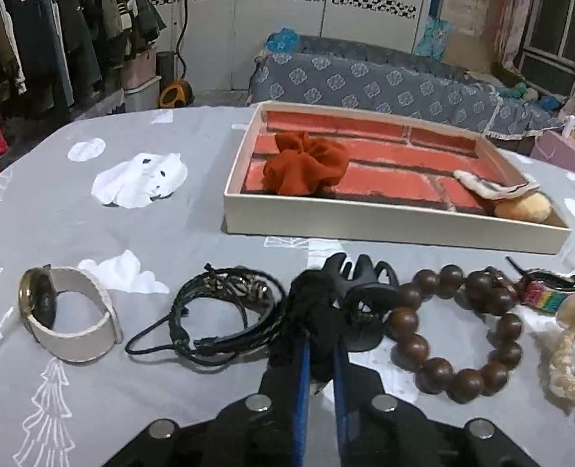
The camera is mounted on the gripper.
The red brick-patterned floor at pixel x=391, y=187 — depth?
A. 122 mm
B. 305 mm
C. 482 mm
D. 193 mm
B
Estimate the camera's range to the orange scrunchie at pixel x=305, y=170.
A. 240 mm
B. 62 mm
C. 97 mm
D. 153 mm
A
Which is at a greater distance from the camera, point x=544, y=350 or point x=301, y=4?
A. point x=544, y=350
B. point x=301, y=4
B
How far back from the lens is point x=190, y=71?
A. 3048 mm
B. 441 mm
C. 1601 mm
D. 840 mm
A
